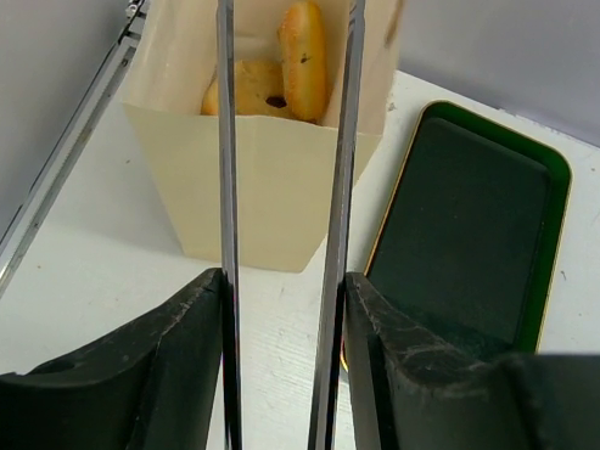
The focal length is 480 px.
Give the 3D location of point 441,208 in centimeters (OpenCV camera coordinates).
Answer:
(14.8, -1.7, 50.1)

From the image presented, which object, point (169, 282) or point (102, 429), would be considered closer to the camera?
point (102, 429)

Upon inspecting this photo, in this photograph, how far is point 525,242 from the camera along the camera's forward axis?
0.50 meters

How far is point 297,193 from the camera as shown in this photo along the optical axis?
0.923 ft

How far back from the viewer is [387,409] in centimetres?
8.0

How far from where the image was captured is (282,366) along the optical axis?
1.413 ft

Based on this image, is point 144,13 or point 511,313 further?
point 144,13

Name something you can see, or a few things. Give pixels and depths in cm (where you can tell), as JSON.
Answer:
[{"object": "orange-brown ring", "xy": [303, 60]}, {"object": "tan pastry", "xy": [245, 88]}, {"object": "bag", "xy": [256, 193], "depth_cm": 28.6}]

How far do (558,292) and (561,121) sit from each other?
202mm

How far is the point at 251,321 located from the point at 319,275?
7.9 cm

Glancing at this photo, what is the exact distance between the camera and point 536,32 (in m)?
0.46

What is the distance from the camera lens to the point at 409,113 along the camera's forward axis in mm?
534

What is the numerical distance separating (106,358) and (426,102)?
0.52m

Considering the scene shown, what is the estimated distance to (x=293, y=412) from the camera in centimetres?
42.0

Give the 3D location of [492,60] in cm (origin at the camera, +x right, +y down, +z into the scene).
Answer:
(20.4, -17.5, 50.5)

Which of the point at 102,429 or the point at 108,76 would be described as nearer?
the point at 102,429

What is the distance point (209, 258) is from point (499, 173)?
32.7 cm

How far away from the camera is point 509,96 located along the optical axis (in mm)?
544
